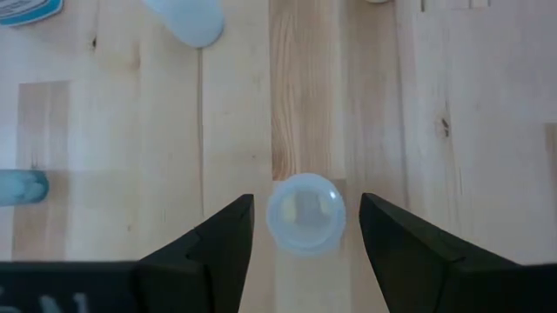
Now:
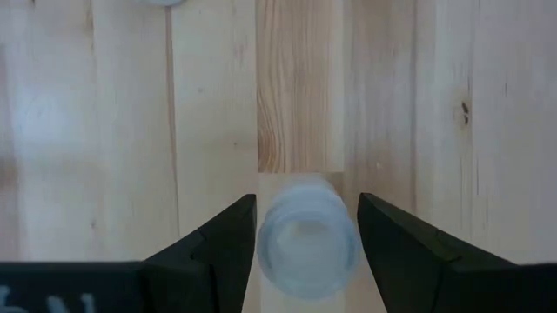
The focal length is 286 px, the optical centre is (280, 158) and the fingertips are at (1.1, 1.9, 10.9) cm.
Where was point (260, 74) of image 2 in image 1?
[274, 98]
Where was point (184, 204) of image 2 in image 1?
[208, 209]
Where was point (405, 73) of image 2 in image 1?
[393, 96]
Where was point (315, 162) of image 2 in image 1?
[321, 169]
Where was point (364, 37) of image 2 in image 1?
[358, 68]
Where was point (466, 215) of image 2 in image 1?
[453, 212]
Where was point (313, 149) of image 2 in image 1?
[319, 159]
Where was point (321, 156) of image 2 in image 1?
[326, 164]
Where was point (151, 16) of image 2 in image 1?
[187, 56]
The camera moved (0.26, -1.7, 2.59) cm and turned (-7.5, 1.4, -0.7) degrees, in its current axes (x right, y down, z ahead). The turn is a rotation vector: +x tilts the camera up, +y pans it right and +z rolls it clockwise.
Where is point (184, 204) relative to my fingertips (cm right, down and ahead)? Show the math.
Match in image 1: (208, 209)
Lens distortion: small
Without the rotation = (208, 209) rotated by (7.5, -1.4, 0.7) degrees = (201, 170)
Shift in y = 170 − 204 = -34 px
Pixels from centre = 170 − 158 = 12 px
Depth = (focal length × move down − pixels from centre × move ahead) / shift = (286 × (-1.7) − 12 × 2.59) / (-34) = (-486.2 − 31.08) / (-34) = -517.28 / (-34) = 15.2 cm
Right of the camera = (x − centre x) × depth / focal length = (184 − 280) × 15.2 / 286 = -5.1 cm
Down from the camera = (y − centre y) × depth / focal length = (204 − 158) × 15.2 / 286 = 2.4 cm
Offset = (right, down, depth) − fingertips = (-5.1, 2.4, 15.2) − (1.1, 1.9, 10.9) = (-6.2, 0.5, 4.3) cm
Is that point where the fingertips would close? no
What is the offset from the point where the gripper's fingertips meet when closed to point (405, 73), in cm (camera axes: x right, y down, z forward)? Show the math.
Match in image 1: (393, 96)
Lens distortion: small
Without the rotation = (393, 96) rotated by (7.5, -1.4, 0.7) degrees = (390, 58)
Shift in x = 390 − 405 = -15 px
Pixels from centre = 390 − 280 = 110 px
Depth = (focal length × move right − pixels from centre × move ahead) / shift = (286 × 0.26 − 110 × 2.59) / (-15) = (74.36 − 284.9) / (-15) = -210.54 / (-15) = 14.0 cm
Right of the camera = (x − centre x) × depth / focal length = (405 − 280) × 14.0 / 286 = 6.1 cm
Down from the camera = (y − centre y) × depth / focal length = (73 − 158) × 14.0 / 286 = -4.2 cm
Offset = (right, down, depth) − fingertips = (6.1, -4.2, 14.0) − (1.1, 1.9, 10.9) = (5.0, -6.1, 3.1) cm
Is that point where the fingertips would close? no
